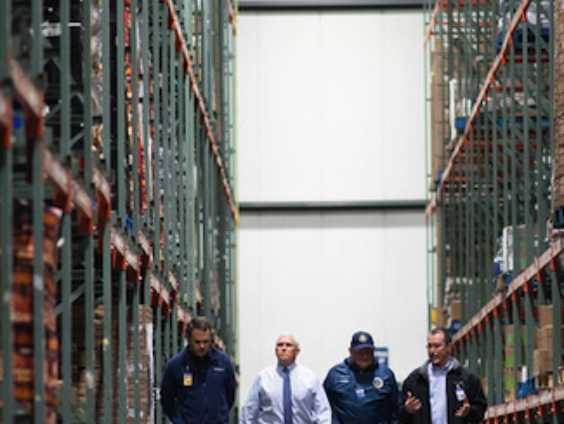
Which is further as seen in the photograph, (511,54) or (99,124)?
(511,54)

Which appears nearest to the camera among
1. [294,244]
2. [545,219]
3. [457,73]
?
[545,219]

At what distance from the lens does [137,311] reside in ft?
83.6

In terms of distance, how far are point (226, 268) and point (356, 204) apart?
8.84 m

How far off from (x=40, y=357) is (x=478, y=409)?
14.0 meters

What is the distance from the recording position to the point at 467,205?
45.9 m

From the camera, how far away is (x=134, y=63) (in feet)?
83.6

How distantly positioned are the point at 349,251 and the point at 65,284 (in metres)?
38.1

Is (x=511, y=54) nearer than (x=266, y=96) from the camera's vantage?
Yes

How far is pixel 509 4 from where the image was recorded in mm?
36526

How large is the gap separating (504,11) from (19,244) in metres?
21.0

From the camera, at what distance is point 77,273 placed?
84.9ft

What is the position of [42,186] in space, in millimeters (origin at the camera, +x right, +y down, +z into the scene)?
(-1129, -119, 16231)

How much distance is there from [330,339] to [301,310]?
745 millimetres

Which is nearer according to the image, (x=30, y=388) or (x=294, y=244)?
(x=30, y=388)

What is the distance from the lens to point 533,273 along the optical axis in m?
32.0

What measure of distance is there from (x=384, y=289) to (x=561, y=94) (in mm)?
29046

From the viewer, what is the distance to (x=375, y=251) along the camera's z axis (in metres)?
57.3

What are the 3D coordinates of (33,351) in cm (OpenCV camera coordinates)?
(-117, 66, 1624)

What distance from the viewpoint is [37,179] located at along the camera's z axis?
642 inches

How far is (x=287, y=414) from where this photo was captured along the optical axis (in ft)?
91.5

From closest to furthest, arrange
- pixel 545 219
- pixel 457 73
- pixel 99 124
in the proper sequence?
1. pixel 99 124
2. pixel 545 219
3. pixel 457 73

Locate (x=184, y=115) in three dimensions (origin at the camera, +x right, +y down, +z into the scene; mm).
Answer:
(-1008, -999, 35743)
